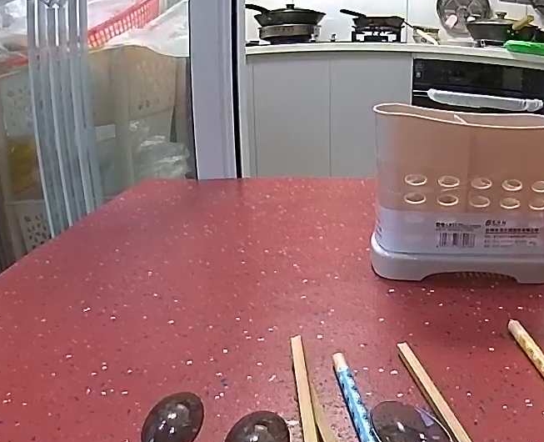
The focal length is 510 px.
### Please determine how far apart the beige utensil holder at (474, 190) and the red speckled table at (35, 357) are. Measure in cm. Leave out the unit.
34.3

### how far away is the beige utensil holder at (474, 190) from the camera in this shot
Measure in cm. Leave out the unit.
36.4

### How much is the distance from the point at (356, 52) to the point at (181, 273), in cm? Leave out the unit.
182.9

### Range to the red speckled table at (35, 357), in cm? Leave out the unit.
33.4

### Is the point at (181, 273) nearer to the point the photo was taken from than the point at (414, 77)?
yes

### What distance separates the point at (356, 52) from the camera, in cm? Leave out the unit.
206.0

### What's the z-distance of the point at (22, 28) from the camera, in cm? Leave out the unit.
88.2

